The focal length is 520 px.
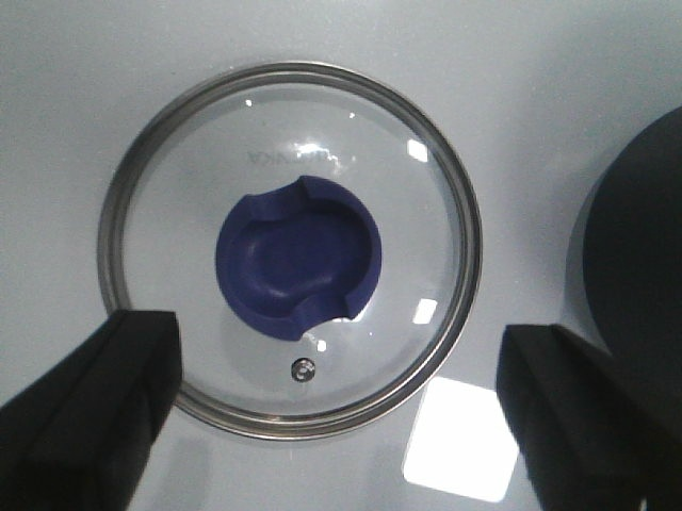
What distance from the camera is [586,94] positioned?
0.255 m

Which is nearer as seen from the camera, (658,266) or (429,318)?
(658,266)

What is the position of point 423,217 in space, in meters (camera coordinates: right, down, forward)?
(0.039, -0.007, 0.249)

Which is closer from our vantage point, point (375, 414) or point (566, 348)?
point (566, 348)

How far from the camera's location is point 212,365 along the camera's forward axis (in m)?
0.241

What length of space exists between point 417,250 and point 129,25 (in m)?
0.166

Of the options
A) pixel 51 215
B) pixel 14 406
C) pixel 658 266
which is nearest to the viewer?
pixel 14 406

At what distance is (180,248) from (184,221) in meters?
0.012

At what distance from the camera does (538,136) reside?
253 mm

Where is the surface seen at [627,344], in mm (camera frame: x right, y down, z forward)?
(124, 49, 230)

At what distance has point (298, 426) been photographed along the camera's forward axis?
0.789ft

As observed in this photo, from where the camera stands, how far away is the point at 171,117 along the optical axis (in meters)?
0.229

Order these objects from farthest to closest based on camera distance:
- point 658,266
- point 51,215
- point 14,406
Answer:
1. point 51,215
2. point 658,266
3. point 14,406

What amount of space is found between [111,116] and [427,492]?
22.8cm

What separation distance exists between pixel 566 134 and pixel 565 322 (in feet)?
0.298

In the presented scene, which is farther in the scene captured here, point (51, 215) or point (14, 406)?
point (51, 215)

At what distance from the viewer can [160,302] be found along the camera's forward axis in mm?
238

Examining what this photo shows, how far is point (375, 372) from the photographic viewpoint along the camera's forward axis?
0.813 feet

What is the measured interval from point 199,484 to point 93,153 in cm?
15.7

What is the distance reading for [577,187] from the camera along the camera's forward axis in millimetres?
255

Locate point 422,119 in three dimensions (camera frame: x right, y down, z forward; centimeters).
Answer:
(3.8, -5.3, 24.5)

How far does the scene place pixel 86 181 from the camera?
0.234 m

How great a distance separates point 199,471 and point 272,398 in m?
0.046
